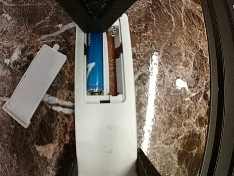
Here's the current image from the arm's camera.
Question: What is the fingertip distance to the loose grey battery cover at (x=35, y=84)?
Answer: The loose grey battery cover at (x=35, y=84) is located 7.3 cm from the end effector's fingertips.

Question: From the hand camera, give the blue battery at (x=95, y=63)'s vertical offset from the gripper centerline.
Answer: On the wrist cam picture, the blue battery at (x=95, y=63) is away from where the fingers aim, vertically, by 5.6 cm up.

Question: Looking down the gripper's axis, how far ahead of the tips is the blue battery at (x=95, y=63)?
Answer: Along the gripper's pointing direction, the blue battery at (x=95, y=63) lies ahead of the fingertips by 2.4 cm.

Question: how much do i slide the jaws over and up or down so they're lined up on the white remote control at (x=106, y=137)
Answer: Centering the claw on the white remote control at (x=106, y=137) means moving it 0.1 cm left and 2.3 cm up.

Question: Camera-to-white remote control at (x=106, y=137) range?
Answer: From the viewpoint of this photo, the white remote control at (x=106, y=137) is 8.0 cm away.

